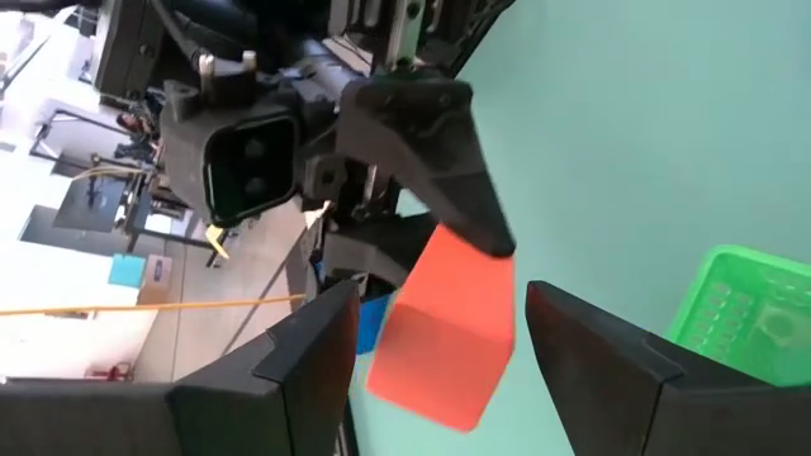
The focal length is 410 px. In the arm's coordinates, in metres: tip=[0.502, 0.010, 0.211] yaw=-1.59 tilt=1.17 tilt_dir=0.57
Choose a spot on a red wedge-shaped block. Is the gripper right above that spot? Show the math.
Red wedge-shaped block: pixel (446, 342)
Where the gripper would land: (446, 303)
Error right in the image ≈ 0.006 m
Error up in the image ≈ -0.013 m
Image right, in the arm's axes = (cos(yaw), sin(yaw)) = (cos(-1.59), sin(-1.59)) = (-0.019, -1.000)
Image up, in the arm's axes = (-sin(yaw), cos(yaw)) = (1.000, -0.019)
Move = error right × image right + error up × image up = 0.006 × (-0.019, -1.000) + (-0.013) × (1.000, -0.019) = (-0.013, -0.006) m
New position = tip + move = (0.502, 0.010) + (-0.013, -0.006) = (0.489, 0.004) m
Length of the move = √((-0.013)² + (-0.006)²) = 0.014 m
Lined up (within 0.02 m)? 0.014 < 0.02, so yes
